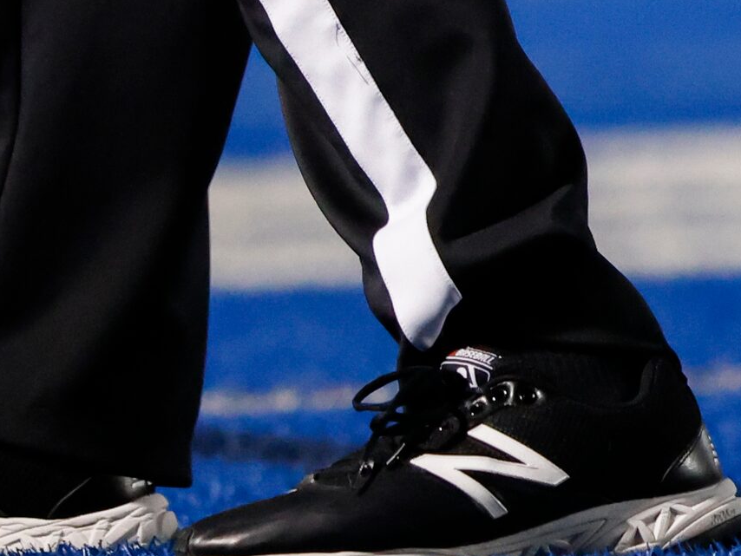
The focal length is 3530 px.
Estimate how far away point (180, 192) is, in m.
1.992
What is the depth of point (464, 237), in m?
1.754
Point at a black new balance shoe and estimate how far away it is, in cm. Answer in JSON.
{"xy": [496, 474], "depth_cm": 176.7}
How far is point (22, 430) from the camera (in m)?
1.970
